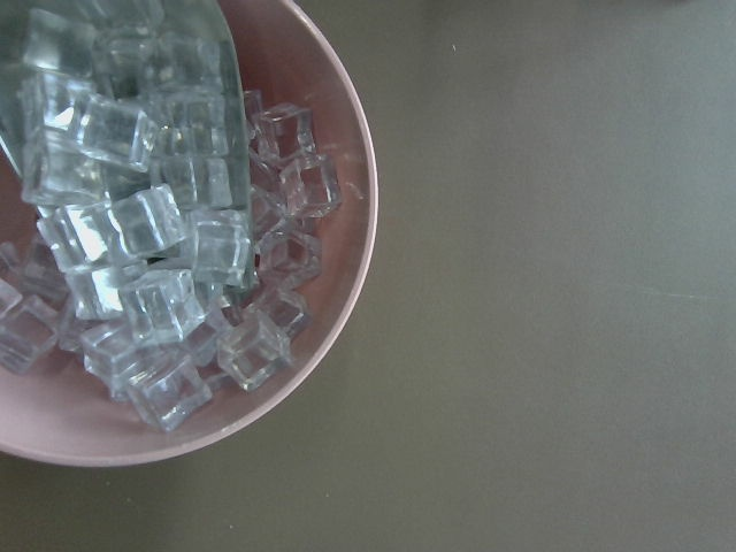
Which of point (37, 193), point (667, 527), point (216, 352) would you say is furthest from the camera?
point (667, 527)

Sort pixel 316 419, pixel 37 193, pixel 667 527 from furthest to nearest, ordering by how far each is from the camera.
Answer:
pixel 667 527, pixel 316 419, pixel 37 193

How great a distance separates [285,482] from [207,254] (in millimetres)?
155

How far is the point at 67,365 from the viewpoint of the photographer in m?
0.24

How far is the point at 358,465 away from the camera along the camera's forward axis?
0.988 feet

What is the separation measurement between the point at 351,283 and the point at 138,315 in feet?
0.27

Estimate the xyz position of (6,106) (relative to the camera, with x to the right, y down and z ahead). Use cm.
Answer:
(-13.6, -6.3, 19.8)

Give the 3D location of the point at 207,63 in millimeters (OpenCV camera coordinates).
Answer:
(-62, -81, 204)

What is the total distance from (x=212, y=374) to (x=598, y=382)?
226 millimetres

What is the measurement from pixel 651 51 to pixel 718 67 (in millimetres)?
46

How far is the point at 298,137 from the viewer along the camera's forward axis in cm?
24.7

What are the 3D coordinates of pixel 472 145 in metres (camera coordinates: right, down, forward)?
(0.060, -0.075, 0.310)

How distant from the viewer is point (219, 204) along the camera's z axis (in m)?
0.21

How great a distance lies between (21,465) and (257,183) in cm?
19.7

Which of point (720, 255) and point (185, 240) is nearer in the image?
point (185, 240)

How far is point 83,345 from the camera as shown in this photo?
21.2 centimetres

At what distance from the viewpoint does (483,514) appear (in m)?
0.31

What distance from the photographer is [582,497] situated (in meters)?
0.32

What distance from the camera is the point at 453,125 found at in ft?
1.01

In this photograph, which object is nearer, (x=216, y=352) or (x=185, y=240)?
(x=185, y=240)

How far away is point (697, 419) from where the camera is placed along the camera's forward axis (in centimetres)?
32.7

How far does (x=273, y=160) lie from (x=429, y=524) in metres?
0.22

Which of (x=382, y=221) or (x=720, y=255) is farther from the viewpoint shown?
(x=720, y=255)
